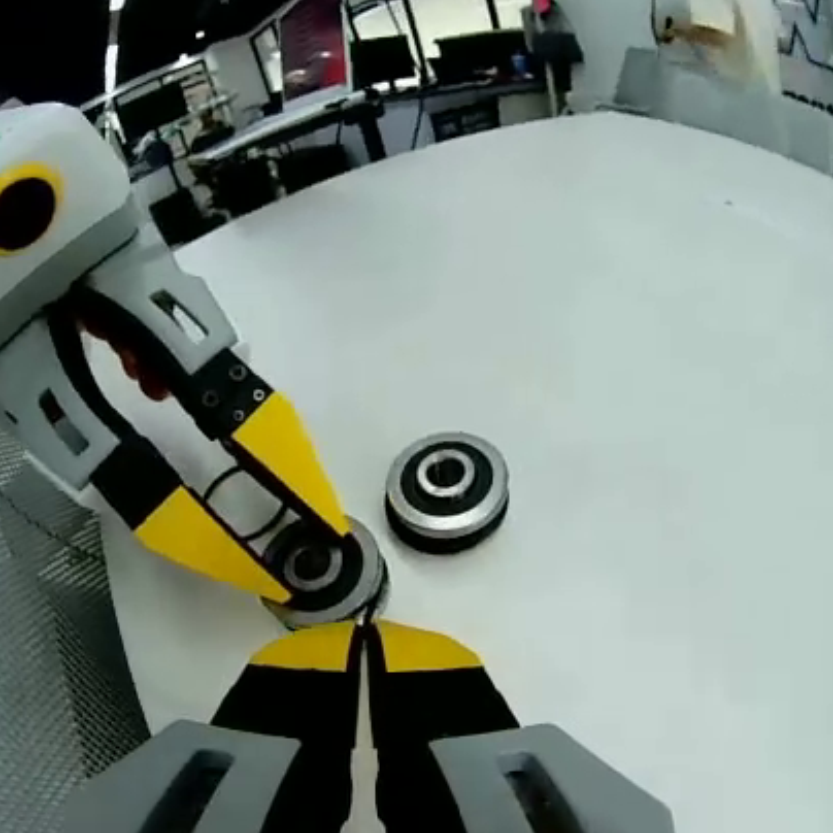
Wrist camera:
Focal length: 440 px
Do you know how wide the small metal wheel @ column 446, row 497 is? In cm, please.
About 4.1 cm
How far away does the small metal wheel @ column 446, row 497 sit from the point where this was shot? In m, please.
About 0.139 m
